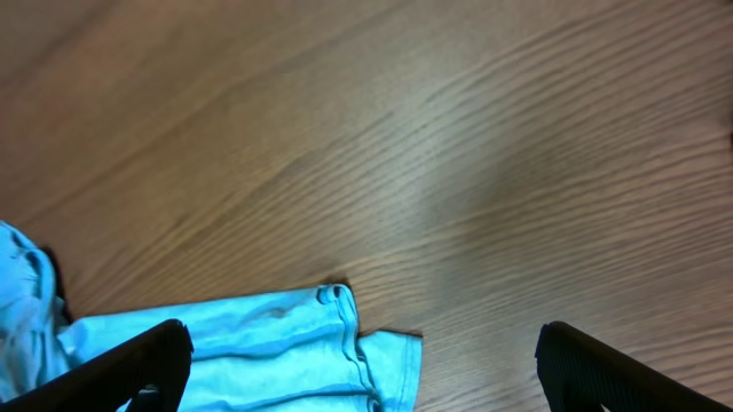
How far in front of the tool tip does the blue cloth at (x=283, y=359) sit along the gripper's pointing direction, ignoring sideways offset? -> Along the gripper's pointing direction, the blue cloth at (x=283, y=359) lies ahead of the fingertips by 222 mm.
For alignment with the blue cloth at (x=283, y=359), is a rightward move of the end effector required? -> no
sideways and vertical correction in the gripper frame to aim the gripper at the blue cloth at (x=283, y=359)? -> The sideways and vertical offset from the gripper's axis to the blue cloth at (x=283, y=359) is 88 mm to the left and 248 mm down.
